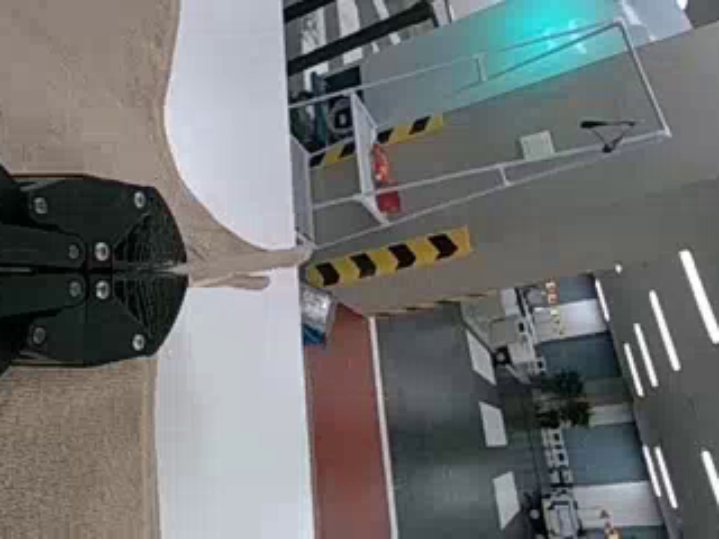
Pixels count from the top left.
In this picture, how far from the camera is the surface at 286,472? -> Approximately 41.5 cm.
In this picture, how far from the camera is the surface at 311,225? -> Approximately 236.3 cm.
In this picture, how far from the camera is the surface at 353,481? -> Approximately 257.6 cm.
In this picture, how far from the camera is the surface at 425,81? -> Approximately 240.4 cm.
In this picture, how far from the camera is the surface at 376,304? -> Approximately 276.4 cm.
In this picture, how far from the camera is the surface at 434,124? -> Approximately 235.0 cm.
